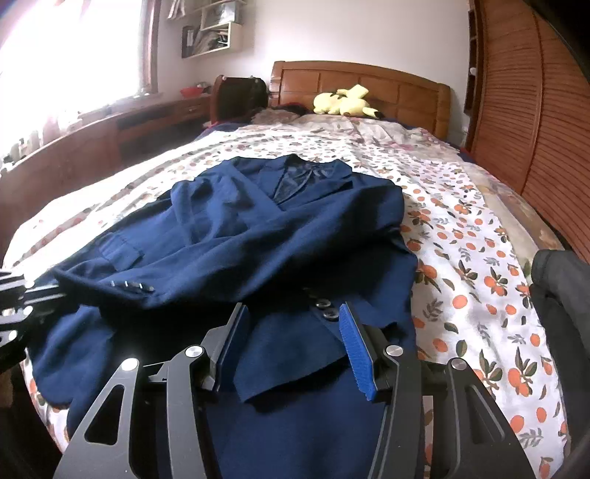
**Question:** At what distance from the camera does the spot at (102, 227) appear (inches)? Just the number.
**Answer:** 13.3

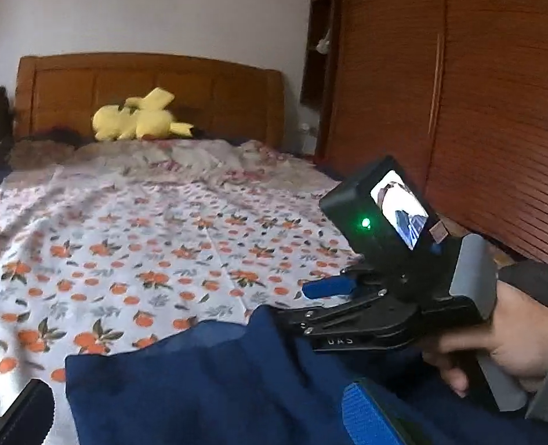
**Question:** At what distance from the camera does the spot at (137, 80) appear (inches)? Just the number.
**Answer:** 66.5

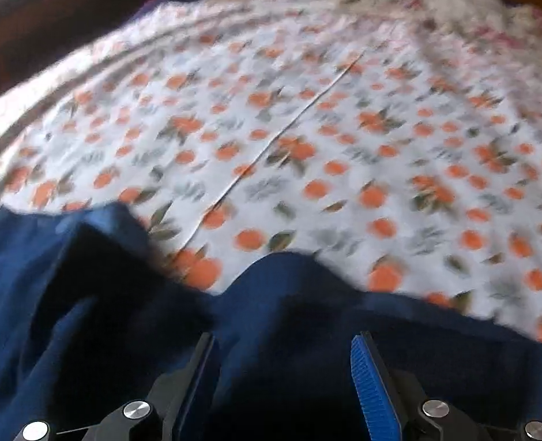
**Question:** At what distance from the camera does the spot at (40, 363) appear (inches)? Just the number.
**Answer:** 5.6

